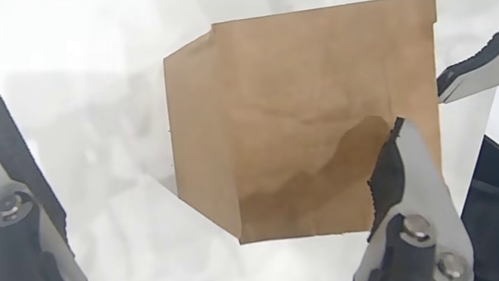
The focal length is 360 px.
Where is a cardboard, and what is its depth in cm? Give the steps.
Position in the image: (285, 108)
Opposite edges: (297, 12), (320, 234)
Size in the image = sqrt((320 - 297)^2 + (234 - 12)^2) = 223 px
Actual size: about 7.9 cm
Depth = focal length * actual size / size in the image = 360 * 7.9 / 223 = 12.8 cm
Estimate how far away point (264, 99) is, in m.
0.123
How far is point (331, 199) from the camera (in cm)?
12.9
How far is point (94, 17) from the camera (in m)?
0.189
